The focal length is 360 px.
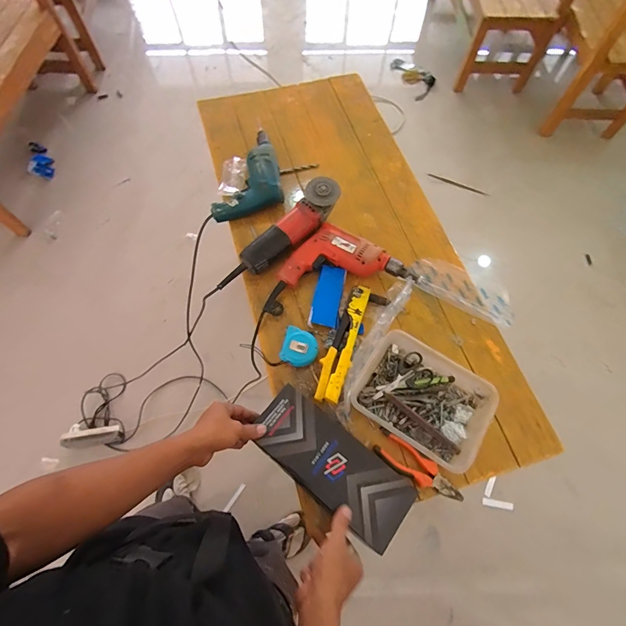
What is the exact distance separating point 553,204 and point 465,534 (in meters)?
1.62

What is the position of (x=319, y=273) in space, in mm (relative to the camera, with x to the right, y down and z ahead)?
(14, -83, 766)

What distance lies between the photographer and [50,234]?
1593 mm

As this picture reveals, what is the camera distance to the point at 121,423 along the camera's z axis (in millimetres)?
1317

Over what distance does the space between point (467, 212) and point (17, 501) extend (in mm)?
2292

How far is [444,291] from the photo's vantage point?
2.500 feet

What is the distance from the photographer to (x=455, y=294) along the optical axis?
75.3 cm

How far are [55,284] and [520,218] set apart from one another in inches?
91.89

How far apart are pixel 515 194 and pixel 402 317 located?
167.7 cm

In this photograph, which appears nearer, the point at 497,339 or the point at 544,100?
the point at 497,339

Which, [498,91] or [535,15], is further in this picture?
[498,91]

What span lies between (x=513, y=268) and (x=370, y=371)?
5.304ft

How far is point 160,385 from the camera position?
1359 mm

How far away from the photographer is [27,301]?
1.64 meters

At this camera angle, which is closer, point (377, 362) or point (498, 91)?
point (377, 362)

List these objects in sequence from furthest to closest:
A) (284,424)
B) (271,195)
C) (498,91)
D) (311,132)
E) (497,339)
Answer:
(498,91) > (311,132) > (271,195) > (497,339) > (284,424)

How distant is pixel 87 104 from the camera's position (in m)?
2.01

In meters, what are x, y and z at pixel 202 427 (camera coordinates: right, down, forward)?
(-0.163, 0.169, 0.536)

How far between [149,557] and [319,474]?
0.921 ft

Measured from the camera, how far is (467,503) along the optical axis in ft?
4.08

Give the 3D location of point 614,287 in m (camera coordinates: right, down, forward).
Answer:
(1.379, -0.119, 1.666)

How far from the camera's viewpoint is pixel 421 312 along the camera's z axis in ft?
2.46

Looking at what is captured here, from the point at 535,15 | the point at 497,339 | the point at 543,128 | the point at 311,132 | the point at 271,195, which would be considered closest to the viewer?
the point at 497,339
